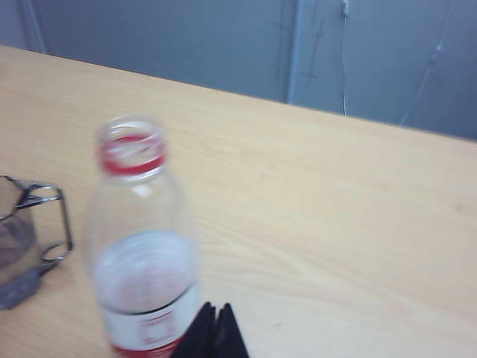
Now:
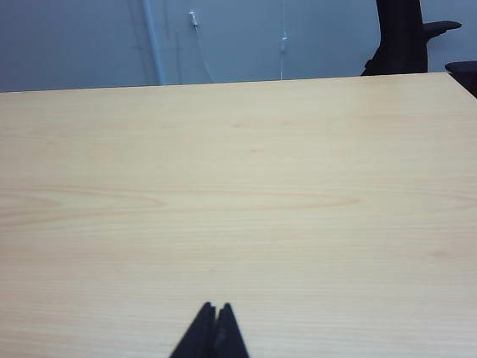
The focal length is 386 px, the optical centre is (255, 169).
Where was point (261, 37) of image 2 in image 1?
[411, 42]
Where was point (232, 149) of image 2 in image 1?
[463, 243]
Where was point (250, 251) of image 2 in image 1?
out of view
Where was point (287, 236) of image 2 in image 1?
out of view
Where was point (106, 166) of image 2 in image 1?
[329, 226]
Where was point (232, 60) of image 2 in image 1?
[372, 59]
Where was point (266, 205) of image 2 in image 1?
out of view
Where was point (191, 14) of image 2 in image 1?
[344, 2]
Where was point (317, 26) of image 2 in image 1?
out of view
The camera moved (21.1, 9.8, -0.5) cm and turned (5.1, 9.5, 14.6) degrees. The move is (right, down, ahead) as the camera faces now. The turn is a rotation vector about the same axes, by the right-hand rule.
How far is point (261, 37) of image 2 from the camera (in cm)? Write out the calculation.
Same point in image 1: (411, 42)
Lens distortion: small
With the camera's turn undone = (411, 42) rotated by (-5.1, -9.5, -14.6) degrees = (309, 59)
Parallax in x = 309 - 261 = 48 px
Pixels from centre = 309 - 255 = 54 px
Depth = (focal length × move right - pixels from centre × move ahead) / parallax = (386 × 21.1 - 54 × (-0.5)) / 48 = (8144.6 - (-27)) / 48 = 8171.6 / 48 = 170.2 cm
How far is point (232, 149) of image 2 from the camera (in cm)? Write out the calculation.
Same point in image 1: (463, 243)
Lens distortion: small
With the camera's turn undone = (463, 243) rotated by (-5.1, -9.5, -14.6) degrees = (404, 228)
Parallax in x = 404 - 232 = 172 px
Pixels from centre = 404 - 255 = 149 px
Depth = (focal length × move right - pixels from centre × move ahead) / parallax = (386 × 21.1 - 149 × (-0.5)) / 172 = (8144.6 - (-74.5)) / 172 = 8219.1 / 172 = 47.8 cm
